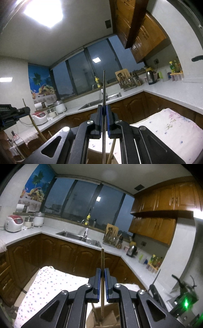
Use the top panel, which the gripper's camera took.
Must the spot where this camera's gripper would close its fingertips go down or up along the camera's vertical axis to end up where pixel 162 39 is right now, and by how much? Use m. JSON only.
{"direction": "up", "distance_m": 0.514}

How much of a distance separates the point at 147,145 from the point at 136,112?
48.39 inches

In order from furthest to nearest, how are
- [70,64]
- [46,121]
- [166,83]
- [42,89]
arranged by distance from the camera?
[70,64] > [42,89] > [46,121] > [166,83]

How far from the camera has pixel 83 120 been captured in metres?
1.23

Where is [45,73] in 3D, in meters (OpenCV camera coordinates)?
(-1.681, -0.370, 1.798)

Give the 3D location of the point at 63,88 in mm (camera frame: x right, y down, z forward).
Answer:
(-1127, 72, 2040)

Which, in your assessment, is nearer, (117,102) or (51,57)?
(117,102)

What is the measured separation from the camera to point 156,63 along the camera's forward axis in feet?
4.00

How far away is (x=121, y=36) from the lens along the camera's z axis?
1.40m

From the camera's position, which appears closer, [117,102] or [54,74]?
[117,102]

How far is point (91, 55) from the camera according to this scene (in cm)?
190.4

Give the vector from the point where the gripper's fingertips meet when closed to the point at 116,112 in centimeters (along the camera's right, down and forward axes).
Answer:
(21.0, 36.3, 102.1)

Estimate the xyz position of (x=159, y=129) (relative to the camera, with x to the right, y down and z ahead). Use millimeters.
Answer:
(273, 209, 253)

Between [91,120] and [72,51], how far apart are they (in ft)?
7.38

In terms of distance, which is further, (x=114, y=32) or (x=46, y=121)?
(x=114, y=32)

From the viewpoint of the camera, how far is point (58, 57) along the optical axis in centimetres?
187.3

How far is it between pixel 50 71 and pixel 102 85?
1735mm

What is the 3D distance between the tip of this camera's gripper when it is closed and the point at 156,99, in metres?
0.81

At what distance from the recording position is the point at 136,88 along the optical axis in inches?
52.53

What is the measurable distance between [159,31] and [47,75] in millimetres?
2621

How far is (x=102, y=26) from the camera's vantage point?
134.0cm

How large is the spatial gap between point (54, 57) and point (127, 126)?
90.72 inches

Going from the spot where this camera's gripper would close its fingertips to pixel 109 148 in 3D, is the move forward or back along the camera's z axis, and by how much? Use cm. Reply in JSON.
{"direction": "forward", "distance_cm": 15.4}

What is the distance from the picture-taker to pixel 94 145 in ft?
1.09

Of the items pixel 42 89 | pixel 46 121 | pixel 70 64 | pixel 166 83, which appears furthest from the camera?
pixel 70 64

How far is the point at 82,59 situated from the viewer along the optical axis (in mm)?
1940

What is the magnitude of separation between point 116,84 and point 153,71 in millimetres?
853
